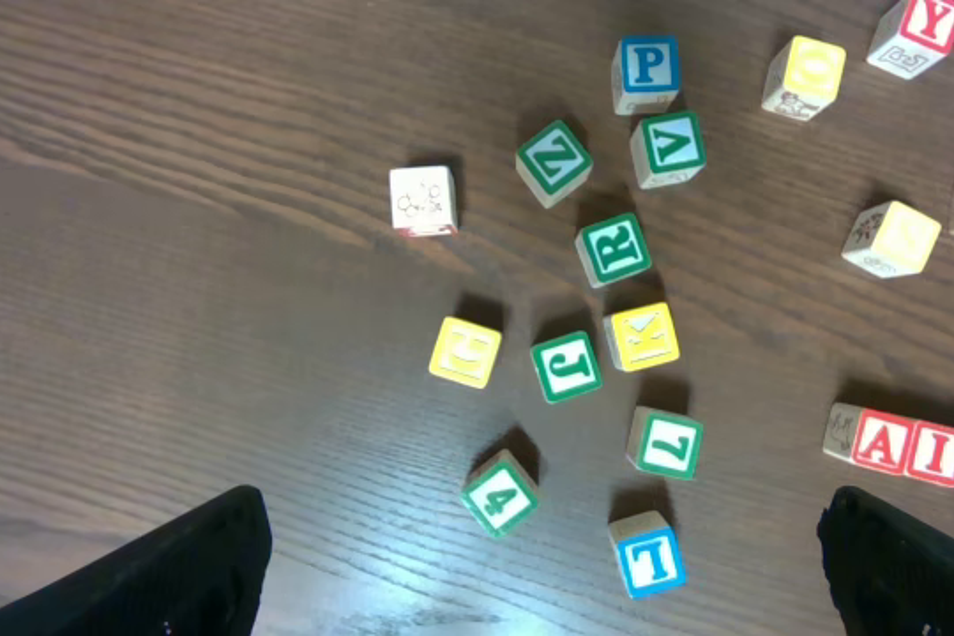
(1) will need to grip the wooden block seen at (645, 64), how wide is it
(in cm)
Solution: About 3.5 centimeters
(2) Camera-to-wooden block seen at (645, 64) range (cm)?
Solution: About 29.6 centimeters
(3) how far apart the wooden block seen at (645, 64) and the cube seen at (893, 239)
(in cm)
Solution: About 15.8 centimeters
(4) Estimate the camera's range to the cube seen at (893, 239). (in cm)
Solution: About 29.8 centimeters
